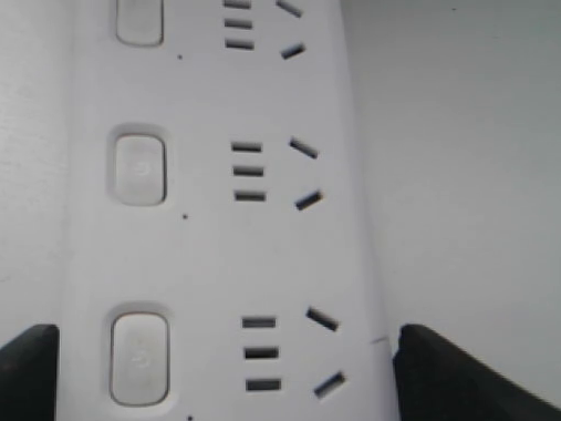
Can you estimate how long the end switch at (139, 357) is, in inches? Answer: I'd say 0.7in.
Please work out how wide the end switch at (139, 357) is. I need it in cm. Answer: 1.1cm
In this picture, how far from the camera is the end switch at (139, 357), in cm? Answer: Approximately 10.8cm.
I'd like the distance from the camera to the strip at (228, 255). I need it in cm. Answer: About 11.7cm.
